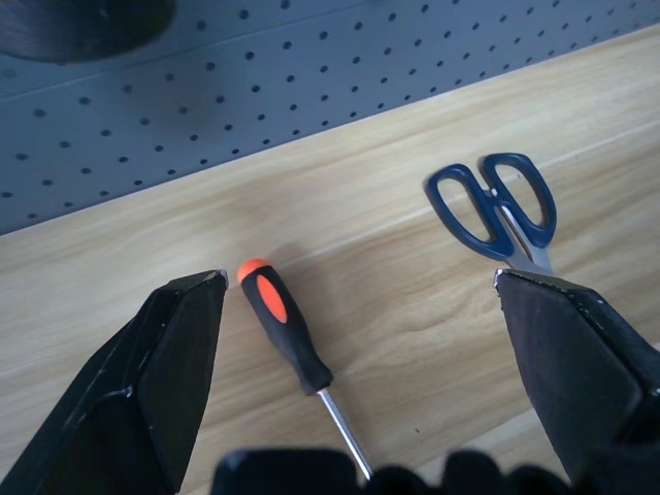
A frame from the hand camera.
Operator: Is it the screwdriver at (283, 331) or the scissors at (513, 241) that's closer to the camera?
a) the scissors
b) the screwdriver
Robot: b
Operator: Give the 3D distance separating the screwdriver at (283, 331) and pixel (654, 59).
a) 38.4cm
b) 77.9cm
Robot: a
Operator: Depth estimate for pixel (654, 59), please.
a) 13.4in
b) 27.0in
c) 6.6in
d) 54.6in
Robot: a
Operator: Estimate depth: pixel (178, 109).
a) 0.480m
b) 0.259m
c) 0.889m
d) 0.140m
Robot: b
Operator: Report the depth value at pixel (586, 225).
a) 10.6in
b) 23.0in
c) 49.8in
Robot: a
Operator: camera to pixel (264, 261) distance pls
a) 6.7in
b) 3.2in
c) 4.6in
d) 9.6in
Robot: d
